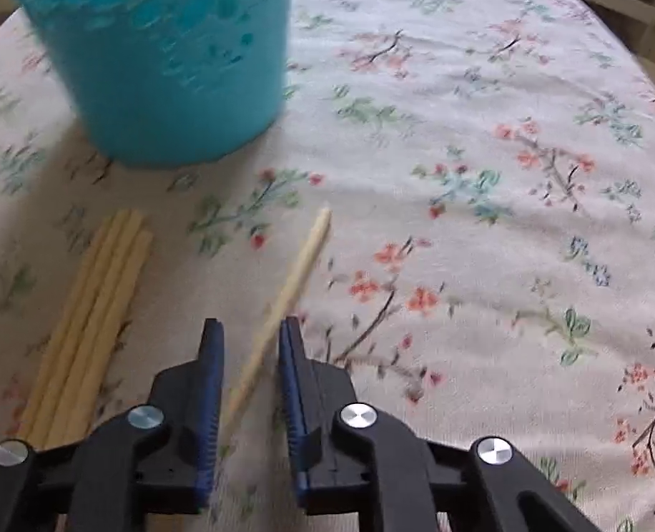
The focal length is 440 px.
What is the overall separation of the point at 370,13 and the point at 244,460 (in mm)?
254

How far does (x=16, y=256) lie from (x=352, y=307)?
127 millimetres

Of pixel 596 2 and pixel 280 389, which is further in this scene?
pixel 596 2

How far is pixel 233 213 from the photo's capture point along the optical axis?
156 millimetres

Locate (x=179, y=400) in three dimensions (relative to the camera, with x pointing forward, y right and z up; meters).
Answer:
(0.086, -0.030, -0.029)

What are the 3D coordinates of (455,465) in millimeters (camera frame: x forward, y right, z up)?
(77, 26, -39)

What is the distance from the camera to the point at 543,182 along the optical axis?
0.174 m

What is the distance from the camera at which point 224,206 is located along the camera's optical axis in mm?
157

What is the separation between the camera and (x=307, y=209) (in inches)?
6.24

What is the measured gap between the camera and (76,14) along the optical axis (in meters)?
0.098

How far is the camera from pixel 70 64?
0.119 metres

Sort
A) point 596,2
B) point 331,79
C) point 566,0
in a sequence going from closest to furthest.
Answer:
point 331,79 → point 566,0 → point 596,2

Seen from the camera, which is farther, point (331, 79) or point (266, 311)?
point (331, 79)

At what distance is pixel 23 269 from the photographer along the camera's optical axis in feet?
0.443

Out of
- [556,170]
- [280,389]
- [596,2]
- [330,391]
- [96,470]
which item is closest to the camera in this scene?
[96,470]

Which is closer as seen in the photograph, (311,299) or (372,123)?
(311,299)

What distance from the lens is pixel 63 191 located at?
15.6cm

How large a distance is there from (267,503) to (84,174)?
0.481 feet

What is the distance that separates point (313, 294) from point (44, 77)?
0.202 meters

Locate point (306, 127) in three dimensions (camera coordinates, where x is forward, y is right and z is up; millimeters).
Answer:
(183, -8, 60)

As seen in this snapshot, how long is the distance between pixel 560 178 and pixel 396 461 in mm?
158

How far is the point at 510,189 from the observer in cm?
17.0

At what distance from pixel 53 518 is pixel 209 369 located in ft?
0.158
